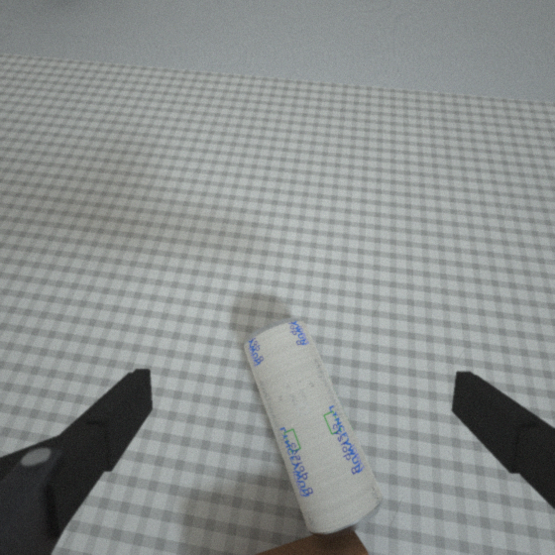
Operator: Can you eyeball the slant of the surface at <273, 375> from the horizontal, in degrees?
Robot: 30
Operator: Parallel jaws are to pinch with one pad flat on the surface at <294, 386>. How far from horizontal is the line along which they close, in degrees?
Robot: 85
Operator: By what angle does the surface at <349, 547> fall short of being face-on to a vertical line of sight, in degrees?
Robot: 90
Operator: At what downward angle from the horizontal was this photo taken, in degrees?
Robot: 65
